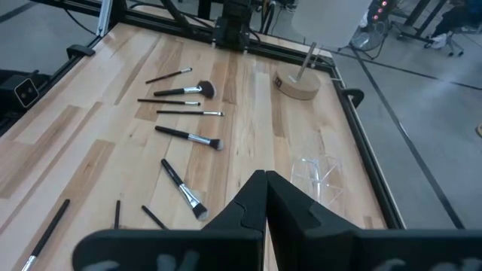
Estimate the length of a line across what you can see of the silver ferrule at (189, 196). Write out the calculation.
Actual size: about 4.5 cm
Endpoints: (180, 185), (196, 205)
Size in pixels = sqrt((196 - 180)^2 + (205 - 185)^2) = 26 px
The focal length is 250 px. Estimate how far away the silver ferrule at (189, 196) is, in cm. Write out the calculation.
Distance from the camera = focal length * actual size / size in pixels = 250 * 4.5 / 26 = 43.3 cm
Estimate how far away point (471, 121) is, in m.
2.738
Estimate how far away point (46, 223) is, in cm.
34.0
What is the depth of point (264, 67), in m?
0.783
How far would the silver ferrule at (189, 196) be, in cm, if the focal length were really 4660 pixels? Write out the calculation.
Distance from the camera = focal length * actual size / size in pixels = 4660 * 4.5 / 26 = 806.5 cm
